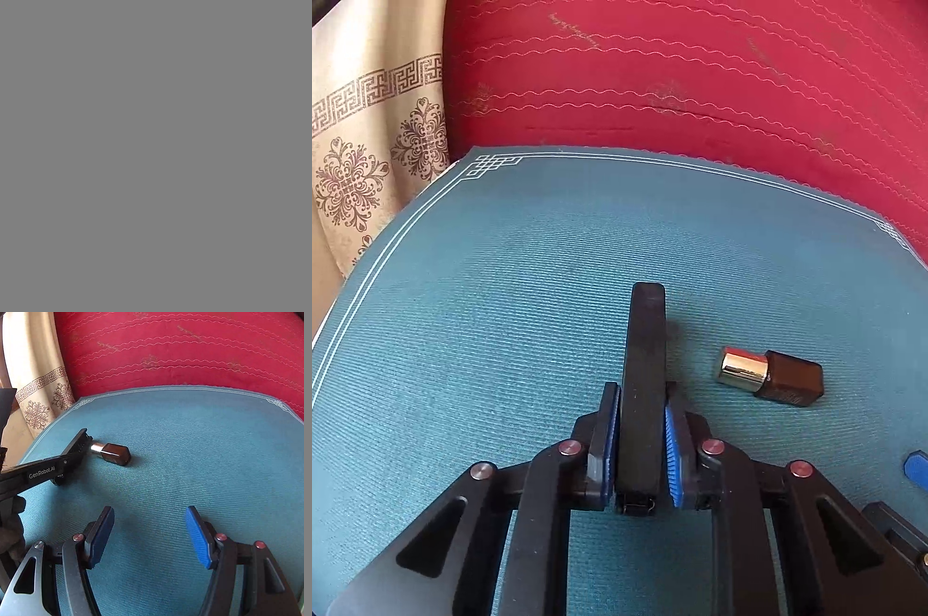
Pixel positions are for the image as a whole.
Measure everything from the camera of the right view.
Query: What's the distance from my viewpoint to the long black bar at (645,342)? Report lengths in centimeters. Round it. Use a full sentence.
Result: The long black bar at (645,342) lies at roughly 12 centimeters from the camera.
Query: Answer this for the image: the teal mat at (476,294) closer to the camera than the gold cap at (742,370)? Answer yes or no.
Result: no
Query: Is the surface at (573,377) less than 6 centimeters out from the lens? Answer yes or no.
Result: no
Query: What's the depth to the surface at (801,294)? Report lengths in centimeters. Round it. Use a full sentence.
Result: The depth of the surface at (801,294) is 19 centimeters.
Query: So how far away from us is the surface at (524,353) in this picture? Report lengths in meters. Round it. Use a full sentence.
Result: Measured from the camera, the surface at (524,353) is 0.14 meters away.
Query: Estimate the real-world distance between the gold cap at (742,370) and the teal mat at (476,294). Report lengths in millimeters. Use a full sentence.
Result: The 3D distance between the gold cap at (742,370) and the teal mat at (476,294) comes to 156 millimeters.
